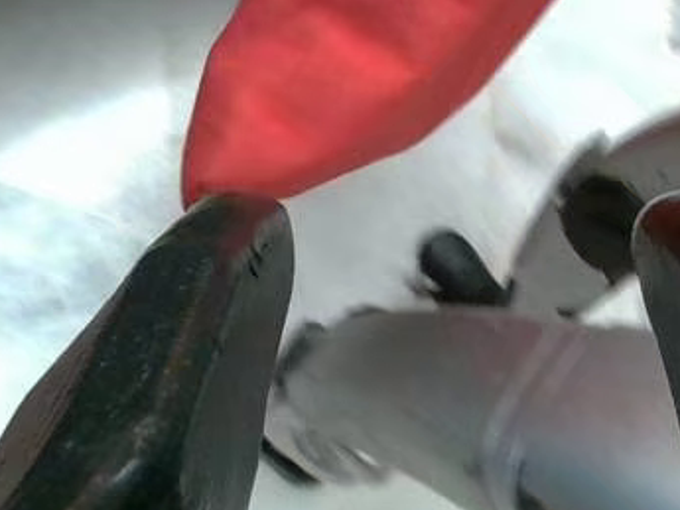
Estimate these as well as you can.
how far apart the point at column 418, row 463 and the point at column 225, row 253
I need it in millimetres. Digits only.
263

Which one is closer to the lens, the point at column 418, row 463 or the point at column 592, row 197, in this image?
point at column 418, row 463

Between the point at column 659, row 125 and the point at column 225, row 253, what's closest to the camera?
point at column 225, row 253

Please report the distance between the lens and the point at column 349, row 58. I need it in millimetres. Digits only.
201

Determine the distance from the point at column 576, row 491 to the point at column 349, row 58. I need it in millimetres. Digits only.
146

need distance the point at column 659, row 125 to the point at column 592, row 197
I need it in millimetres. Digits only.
54

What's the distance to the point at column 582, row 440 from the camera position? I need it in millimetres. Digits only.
244

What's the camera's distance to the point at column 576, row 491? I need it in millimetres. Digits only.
241

